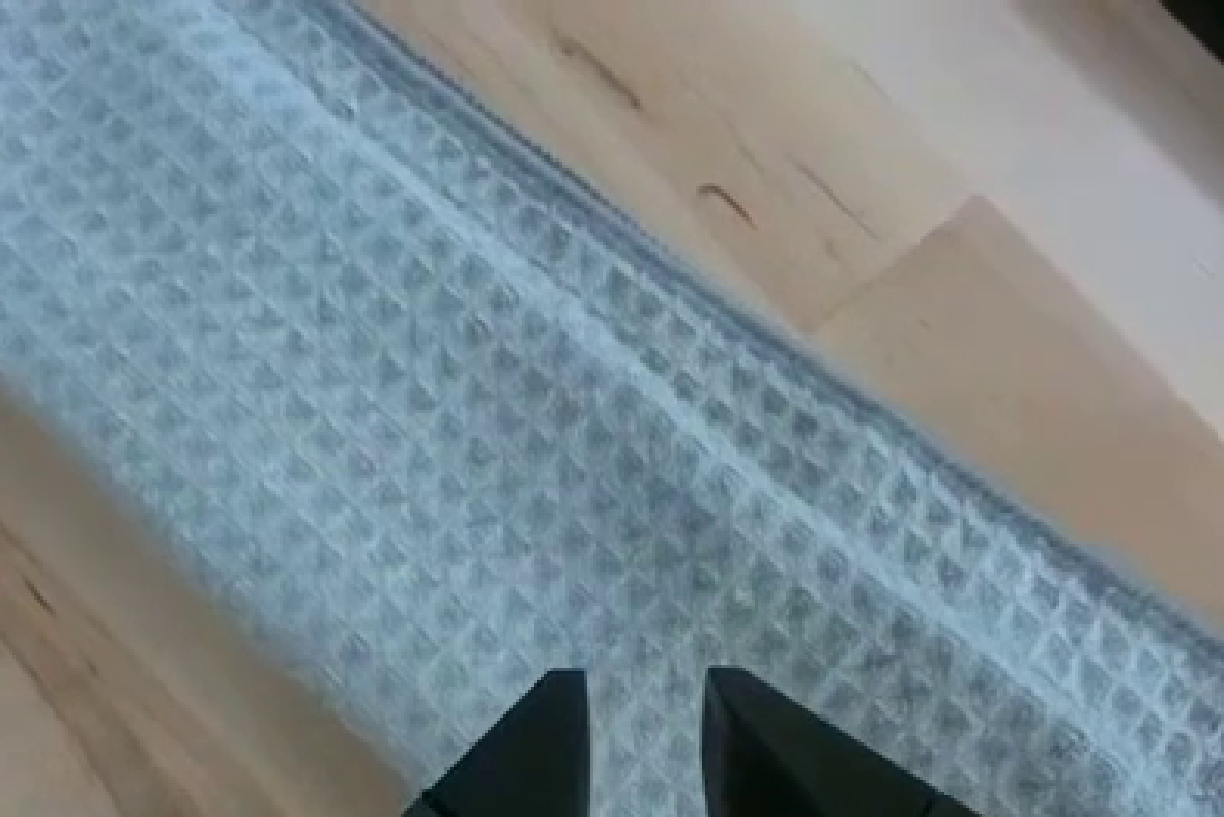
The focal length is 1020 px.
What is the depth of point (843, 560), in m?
0.162
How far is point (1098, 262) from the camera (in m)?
0.181
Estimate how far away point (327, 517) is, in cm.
17.0
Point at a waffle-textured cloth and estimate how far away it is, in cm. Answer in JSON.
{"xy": [470, 448], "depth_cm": 17.0}
